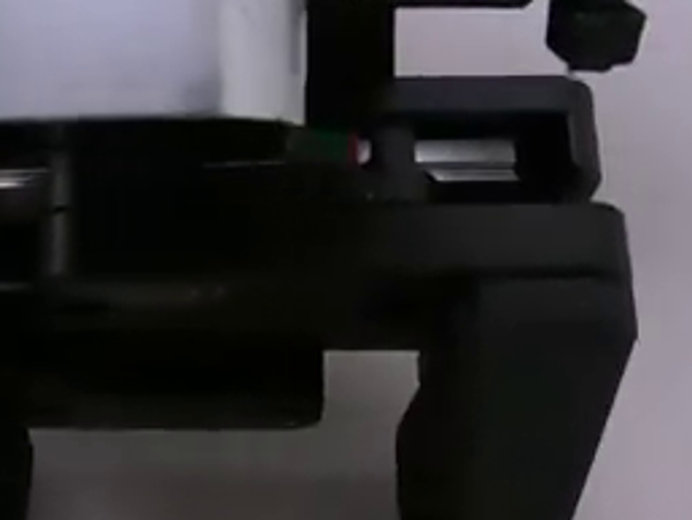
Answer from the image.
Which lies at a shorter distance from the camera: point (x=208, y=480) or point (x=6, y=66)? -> point (x=6, y=66)
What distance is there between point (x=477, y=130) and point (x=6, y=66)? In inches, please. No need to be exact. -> 3
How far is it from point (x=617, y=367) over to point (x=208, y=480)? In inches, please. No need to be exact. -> 3
